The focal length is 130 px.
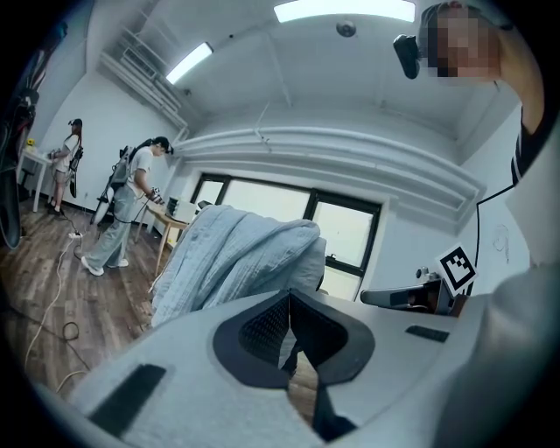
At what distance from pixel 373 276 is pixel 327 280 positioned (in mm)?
562

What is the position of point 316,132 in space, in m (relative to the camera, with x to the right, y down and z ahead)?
(0.301, -0.847, 1.060)

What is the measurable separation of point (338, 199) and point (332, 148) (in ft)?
2.21

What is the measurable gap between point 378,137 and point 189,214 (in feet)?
7.10

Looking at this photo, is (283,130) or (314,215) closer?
(283,130)

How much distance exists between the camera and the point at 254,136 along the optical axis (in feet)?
4.58

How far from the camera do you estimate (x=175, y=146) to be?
2030 mm

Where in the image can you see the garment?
(235,255)

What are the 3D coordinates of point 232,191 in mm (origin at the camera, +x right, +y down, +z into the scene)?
(-952, -612, 2321)

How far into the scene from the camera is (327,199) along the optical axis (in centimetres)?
169.5

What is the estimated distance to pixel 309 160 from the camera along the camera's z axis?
1558 mm

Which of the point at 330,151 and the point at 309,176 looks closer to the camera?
the point at 330,151

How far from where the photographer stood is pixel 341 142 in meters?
1.09

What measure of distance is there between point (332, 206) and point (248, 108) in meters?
2.57

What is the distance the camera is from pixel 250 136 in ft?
4.45

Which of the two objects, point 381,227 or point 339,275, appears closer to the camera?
point 381,227

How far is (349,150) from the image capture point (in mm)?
1118

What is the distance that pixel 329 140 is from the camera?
3.745 ft
